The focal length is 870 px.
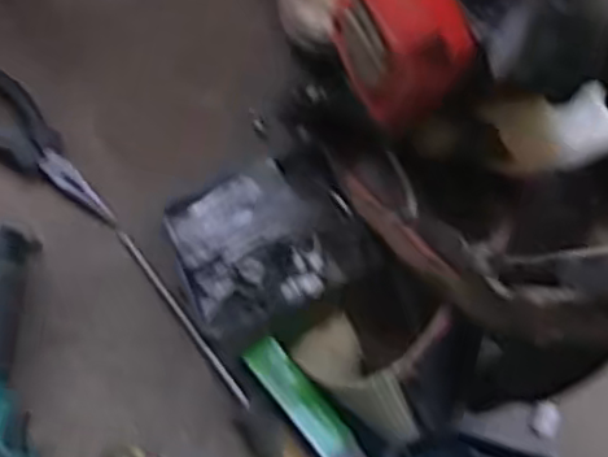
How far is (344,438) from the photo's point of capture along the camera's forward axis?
1.958 feet

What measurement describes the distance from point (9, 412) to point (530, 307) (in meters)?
0.33

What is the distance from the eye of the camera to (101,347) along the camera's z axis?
61.2cm

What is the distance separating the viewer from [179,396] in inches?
23.96

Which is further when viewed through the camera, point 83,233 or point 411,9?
point 83,233

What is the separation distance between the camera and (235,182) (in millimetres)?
595

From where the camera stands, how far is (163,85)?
67.1 cm

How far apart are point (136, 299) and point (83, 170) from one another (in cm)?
10.4

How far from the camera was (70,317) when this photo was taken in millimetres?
612

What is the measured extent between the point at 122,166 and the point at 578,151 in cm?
31.6

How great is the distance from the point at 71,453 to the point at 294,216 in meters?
0.22

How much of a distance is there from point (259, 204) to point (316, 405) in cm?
13.8

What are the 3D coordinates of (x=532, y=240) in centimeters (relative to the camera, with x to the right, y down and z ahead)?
(14.7, 0.6, 59.7)

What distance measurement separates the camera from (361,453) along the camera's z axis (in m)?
0.60

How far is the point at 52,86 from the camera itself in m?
0.65

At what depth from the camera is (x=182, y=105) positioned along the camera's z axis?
0.67 meters

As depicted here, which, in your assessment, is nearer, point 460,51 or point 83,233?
point 460,51

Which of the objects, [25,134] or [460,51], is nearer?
[460,51]

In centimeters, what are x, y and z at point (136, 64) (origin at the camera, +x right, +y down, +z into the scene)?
(-13.4, -13.1, 67.4)

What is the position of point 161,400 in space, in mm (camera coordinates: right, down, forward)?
(-100, 118, 608)

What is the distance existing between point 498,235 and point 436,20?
0.17 metres
